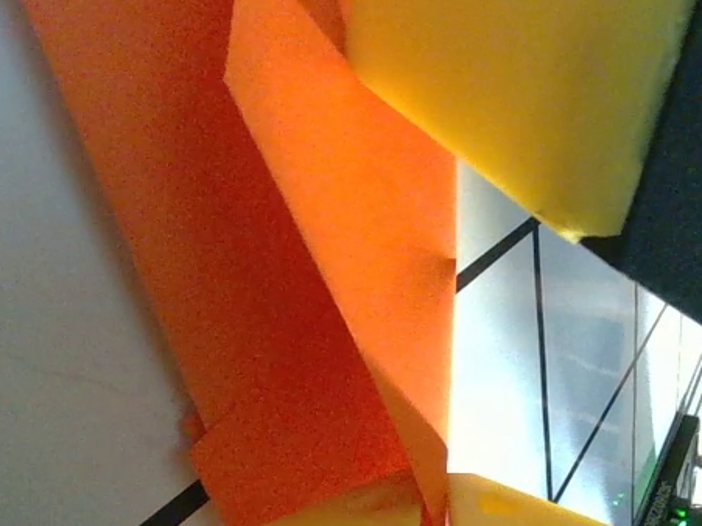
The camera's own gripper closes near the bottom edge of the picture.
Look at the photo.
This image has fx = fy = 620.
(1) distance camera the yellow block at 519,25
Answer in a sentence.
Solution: That's 5.4 centimetres.
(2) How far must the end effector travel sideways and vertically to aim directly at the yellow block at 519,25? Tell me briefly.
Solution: 0.7 centimetres right and 6.8 centimetres up, roughly.
